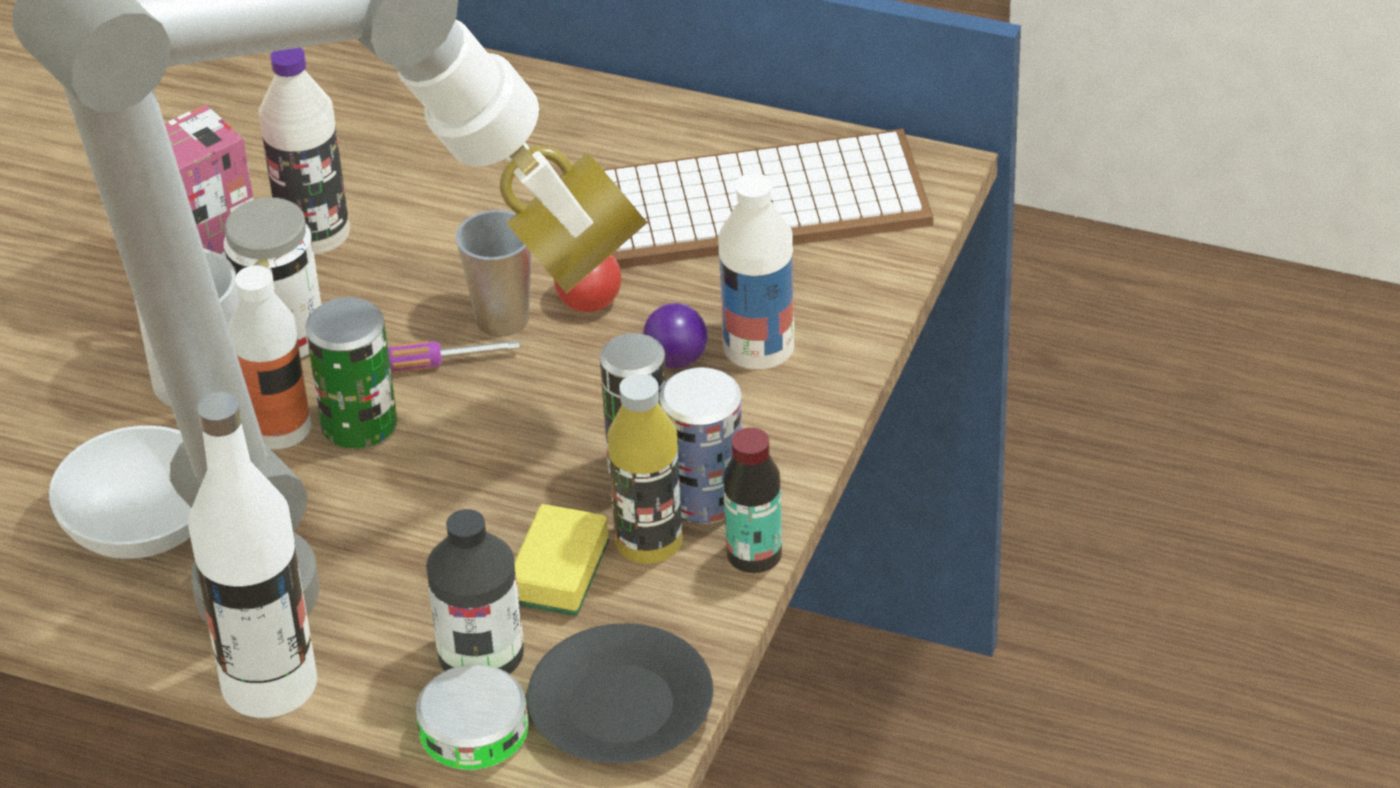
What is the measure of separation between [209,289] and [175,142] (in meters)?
0.46

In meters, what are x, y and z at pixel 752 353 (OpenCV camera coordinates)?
(0.045, -0.035, 2.851)

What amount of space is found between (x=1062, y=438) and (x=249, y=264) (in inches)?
50.50

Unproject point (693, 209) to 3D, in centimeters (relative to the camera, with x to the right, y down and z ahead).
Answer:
(-0.6, -16.8, 299.8)

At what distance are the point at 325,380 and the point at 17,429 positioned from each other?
292mm

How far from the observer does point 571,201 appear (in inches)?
101.75

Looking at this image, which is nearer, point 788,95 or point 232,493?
point 232,493

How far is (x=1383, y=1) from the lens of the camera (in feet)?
12.16

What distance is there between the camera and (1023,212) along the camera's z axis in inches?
161.21

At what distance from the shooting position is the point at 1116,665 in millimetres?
3539

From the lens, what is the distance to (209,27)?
2.30 m

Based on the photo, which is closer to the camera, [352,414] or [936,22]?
[352,414]

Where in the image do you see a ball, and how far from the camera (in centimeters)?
[678, 333], 282.8 centimeters

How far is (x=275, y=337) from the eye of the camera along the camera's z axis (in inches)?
107.55

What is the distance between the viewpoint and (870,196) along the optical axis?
3003mm

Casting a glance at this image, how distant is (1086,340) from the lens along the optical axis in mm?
3918

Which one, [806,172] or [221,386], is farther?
[806,172]

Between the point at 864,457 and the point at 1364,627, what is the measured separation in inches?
23.55
